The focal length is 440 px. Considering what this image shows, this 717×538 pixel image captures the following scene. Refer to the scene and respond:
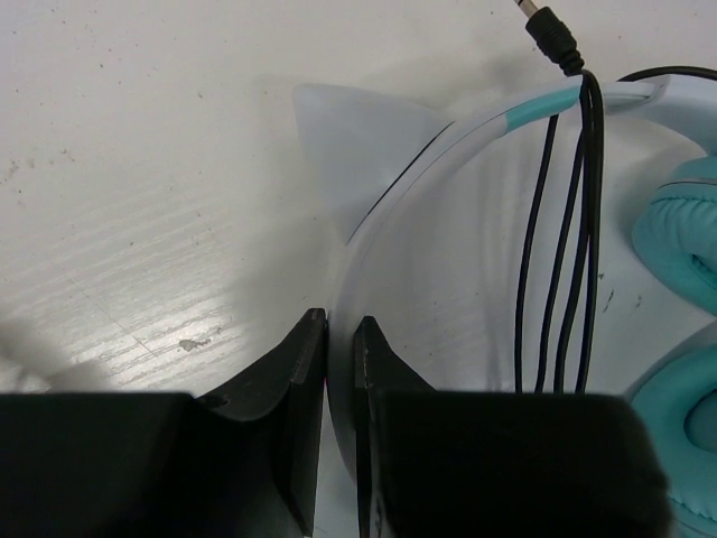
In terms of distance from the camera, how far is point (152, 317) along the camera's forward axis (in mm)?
160

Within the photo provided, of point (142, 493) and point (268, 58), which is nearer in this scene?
point (142, 493)

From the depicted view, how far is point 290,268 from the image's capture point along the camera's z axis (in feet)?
0.547

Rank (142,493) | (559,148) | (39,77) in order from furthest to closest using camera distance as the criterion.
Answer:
(559,148) → (39,77) → (142,493)

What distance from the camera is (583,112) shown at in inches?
4.88

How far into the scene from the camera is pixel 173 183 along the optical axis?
0.523 ft

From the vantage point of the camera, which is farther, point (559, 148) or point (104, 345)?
point (559, 148)

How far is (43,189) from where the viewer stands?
0.502 ft

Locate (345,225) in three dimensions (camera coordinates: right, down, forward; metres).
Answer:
(-0.005, -0.018, 0.169)

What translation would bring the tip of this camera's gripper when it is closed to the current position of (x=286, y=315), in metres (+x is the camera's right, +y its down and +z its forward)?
(-0.021, -0.001, 0.018)

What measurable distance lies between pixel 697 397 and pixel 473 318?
0.084 m

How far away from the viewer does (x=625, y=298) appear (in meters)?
0.188

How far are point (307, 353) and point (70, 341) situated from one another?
4.12 inches

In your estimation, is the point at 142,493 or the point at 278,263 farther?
the point at 278,263

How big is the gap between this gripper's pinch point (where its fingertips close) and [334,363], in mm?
25

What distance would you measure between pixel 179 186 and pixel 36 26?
0.234 feet

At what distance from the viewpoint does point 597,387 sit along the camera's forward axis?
18.8 cm

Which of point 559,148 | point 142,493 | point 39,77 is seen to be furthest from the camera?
point 559,148

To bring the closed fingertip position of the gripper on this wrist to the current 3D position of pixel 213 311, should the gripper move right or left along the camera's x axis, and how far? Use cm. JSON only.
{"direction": "left", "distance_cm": 4.8}

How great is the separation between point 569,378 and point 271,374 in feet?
0.475

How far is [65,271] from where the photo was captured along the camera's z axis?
0.509 feet

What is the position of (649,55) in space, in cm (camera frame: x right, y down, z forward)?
(12.4, -9.3, 18.6)

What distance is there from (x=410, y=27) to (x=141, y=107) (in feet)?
0.346

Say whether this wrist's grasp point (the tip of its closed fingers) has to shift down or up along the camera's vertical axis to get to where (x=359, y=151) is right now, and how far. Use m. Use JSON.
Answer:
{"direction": "up", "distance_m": 0.062}

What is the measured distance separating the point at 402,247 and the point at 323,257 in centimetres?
3.1

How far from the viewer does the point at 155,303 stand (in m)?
0.160

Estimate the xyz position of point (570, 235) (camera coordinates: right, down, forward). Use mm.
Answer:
(88, -15, 182)
